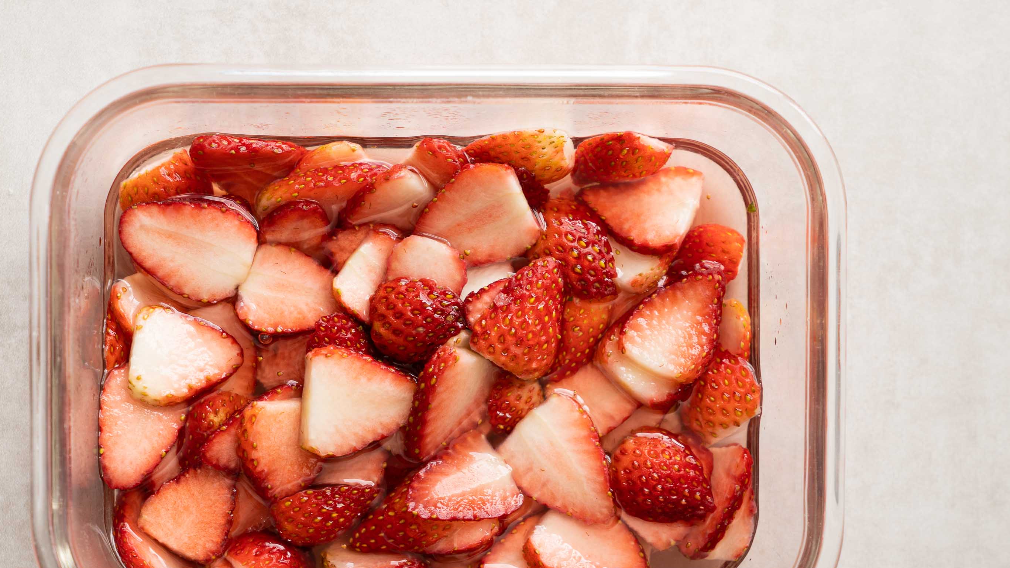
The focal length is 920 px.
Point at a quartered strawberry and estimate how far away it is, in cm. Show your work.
Pixel: (191, 245)
Edge pixels: (119, 225), (251, 263)
Size in pixels = √((251 - 119)² + (263 - 225)²) = 137 px
Physical size ≈ 3.5 cm
Distance = focal length × physical size / size in pixels = 920 × 3.5 / 137 = 23.5 cm
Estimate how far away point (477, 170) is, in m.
0.223
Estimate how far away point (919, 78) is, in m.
0.259
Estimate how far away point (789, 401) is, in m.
0.238
